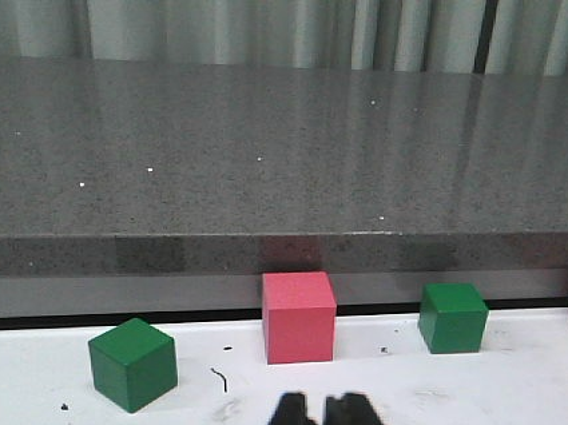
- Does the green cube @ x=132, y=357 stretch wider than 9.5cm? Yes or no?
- no
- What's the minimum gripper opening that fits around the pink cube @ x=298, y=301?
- 6.2cm
